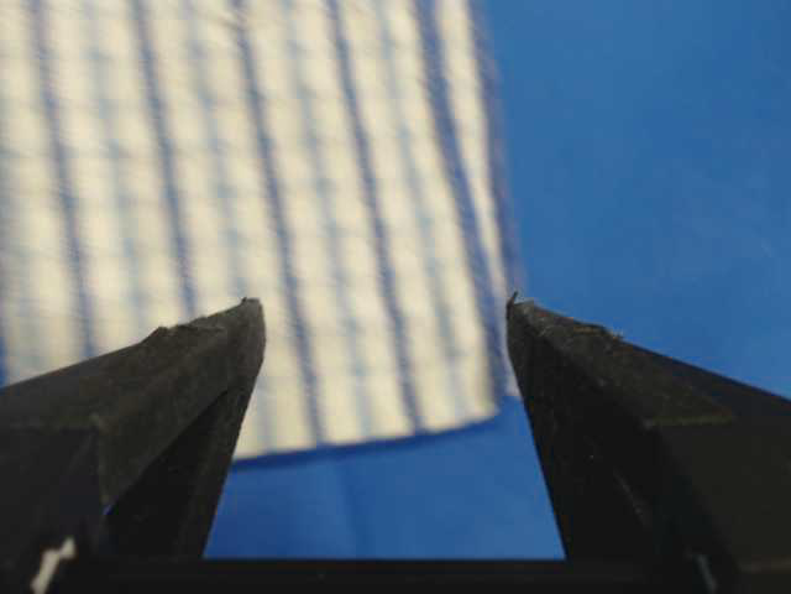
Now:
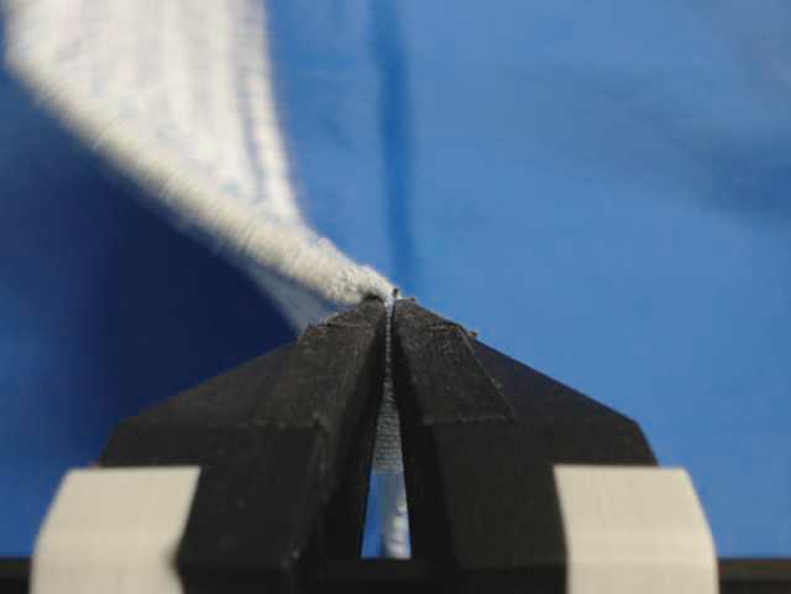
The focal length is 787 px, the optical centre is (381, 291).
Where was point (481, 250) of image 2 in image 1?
out of view
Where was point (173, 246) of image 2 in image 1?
out of view
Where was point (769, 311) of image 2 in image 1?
out of view
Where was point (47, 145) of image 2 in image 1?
out of view
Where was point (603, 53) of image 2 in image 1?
out of view
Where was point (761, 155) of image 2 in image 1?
out of view
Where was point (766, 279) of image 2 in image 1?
out of view
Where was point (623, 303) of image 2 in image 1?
out of view
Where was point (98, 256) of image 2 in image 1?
out of view
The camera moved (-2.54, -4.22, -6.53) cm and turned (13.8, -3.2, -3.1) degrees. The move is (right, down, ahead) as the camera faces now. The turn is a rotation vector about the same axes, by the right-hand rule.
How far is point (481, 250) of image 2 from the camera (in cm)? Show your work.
In image 1: out of view, so can't triangulate
Depth by eye ≈ 31.4 cm
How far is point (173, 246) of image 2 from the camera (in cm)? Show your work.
In image 1: out of view, so can't triangulate
Depth by eye ≈ 29.2 cm
